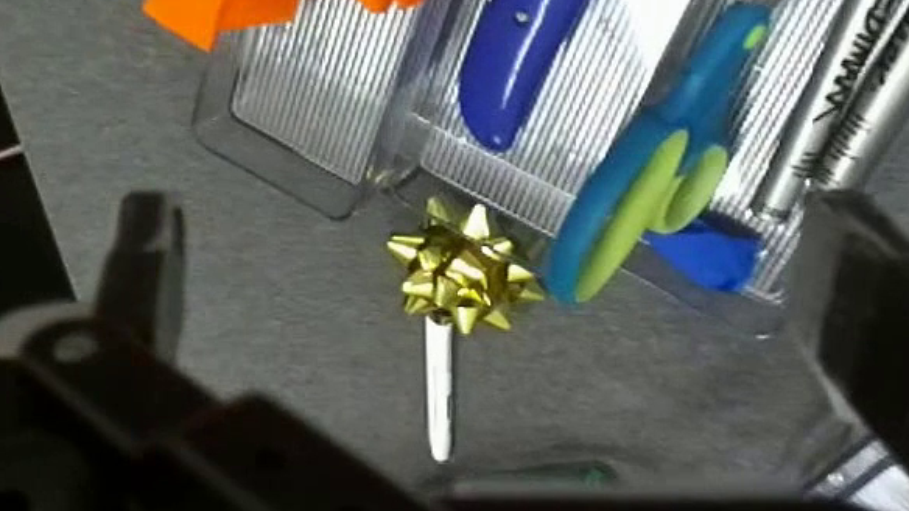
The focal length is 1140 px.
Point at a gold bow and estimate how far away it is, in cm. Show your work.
Pixel: (461, 270)
Edges: (419, 228), (504, 331)
Apparent size = sqrt((504 - 419)^2 + (331 - 228)^2) = 134 px
Real size: about 6.1 cm
Distance from the camera = focal length * real size / apparent size = 1140 * 6.1 / 134 = 51.9 cm
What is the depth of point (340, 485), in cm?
8.8
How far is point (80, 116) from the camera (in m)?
0.609
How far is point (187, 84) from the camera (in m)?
0.562
